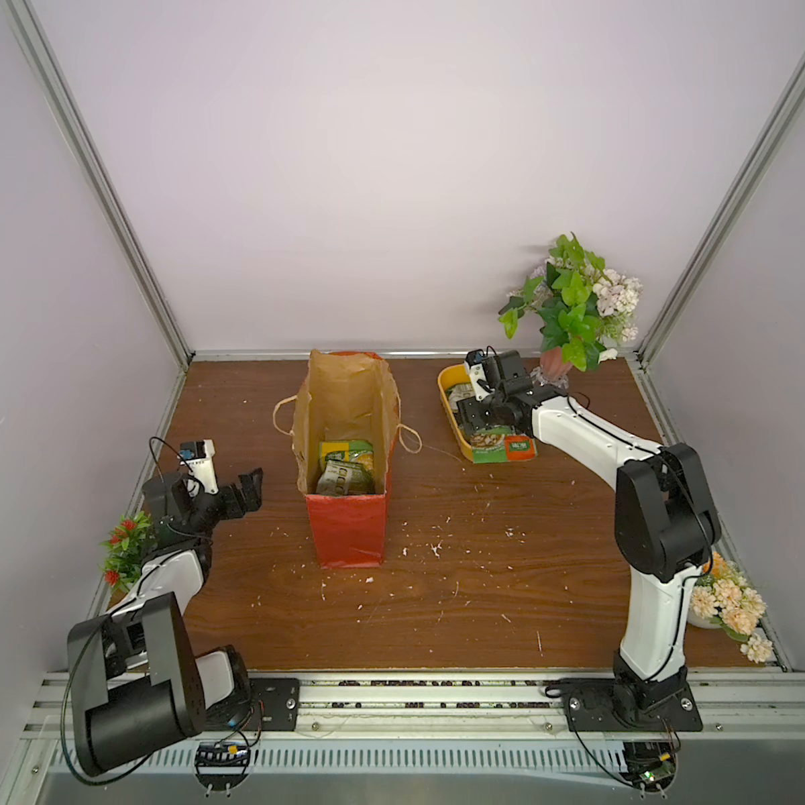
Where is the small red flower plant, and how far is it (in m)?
(131, 541), 0.757 m
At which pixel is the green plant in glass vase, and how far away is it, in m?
(574, 296), 0.888 m
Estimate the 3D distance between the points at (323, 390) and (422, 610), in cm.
45.1
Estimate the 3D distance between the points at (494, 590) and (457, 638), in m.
0.107
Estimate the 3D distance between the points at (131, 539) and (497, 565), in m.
0.624
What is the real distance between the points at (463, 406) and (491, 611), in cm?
36.2
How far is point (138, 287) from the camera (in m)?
1.076
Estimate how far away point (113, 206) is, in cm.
93.4
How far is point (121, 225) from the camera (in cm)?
96.5
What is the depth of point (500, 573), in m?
0.882
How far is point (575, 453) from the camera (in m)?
0.635
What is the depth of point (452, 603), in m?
0.852
